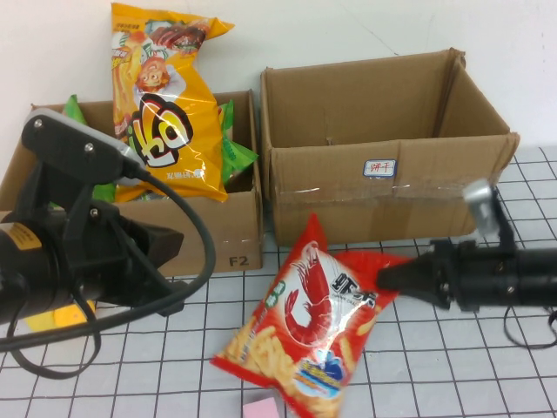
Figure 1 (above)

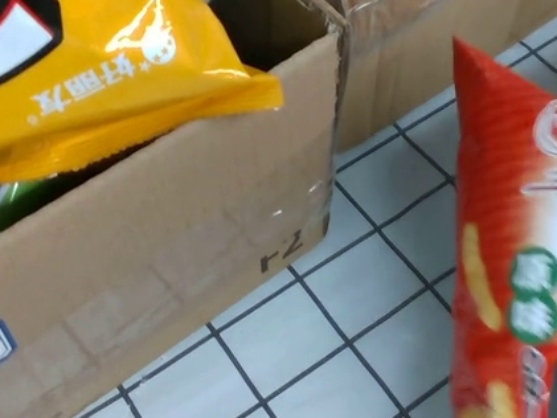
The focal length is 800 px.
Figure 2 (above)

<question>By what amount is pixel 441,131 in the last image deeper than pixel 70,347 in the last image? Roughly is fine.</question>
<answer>Roughly 14 centimeters.</answer>
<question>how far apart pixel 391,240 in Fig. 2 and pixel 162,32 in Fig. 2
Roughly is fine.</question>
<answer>Around 21 centimeters.</answer>
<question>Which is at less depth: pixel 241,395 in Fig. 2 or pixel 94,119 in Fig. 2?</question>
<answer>Closer: pixel 94,119 in Fig. 2</answer>
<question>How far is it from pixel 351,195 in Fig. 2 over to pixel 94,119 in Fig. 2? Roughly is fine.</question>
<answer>That's roughly 20 centimeters.</answer>
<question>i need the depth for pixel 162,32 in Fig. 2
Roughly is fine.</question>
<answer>23 centimeters from the camera.</answer>
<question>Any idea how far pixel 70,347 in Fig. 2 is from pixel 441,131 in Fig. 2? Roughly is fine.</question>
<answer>24 centimeters</answer>
